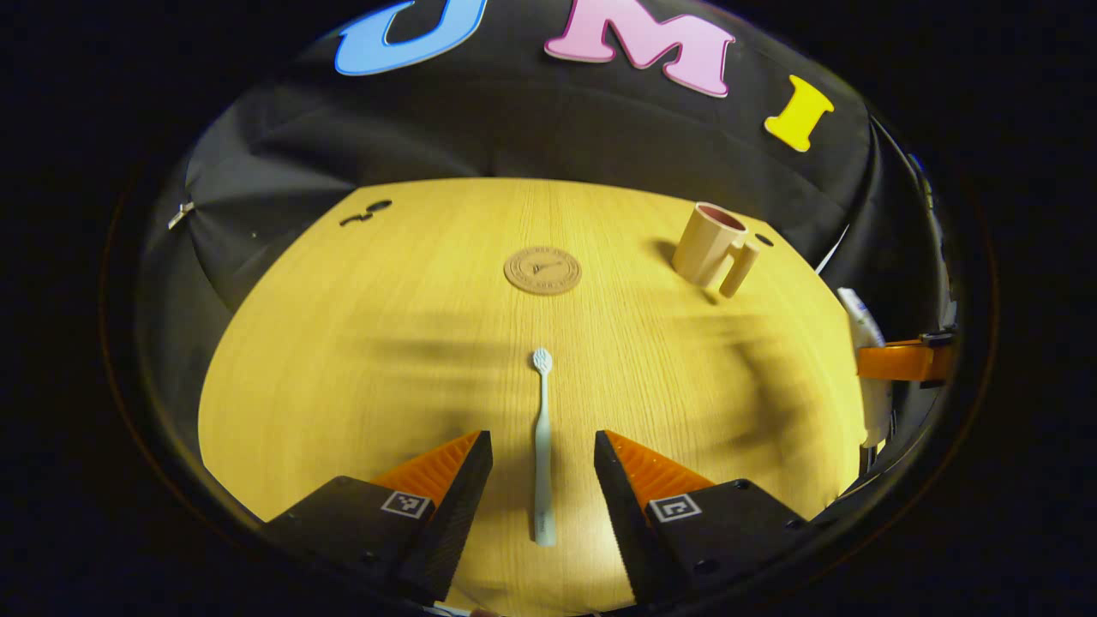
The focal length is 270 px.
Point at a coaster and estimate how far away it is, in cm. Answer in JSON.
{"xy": [542, 270], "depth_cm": 30.4}
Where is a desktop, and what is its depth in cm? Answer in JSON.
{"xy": [360, 360], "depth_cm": 20.3}
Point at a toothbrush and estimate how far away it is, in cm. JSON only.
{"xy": [542, 446], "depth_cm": 17.3}
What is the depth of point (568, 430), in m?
0.19
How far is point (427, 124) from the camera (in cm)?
35.0
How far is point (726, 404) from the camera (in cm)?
20.5
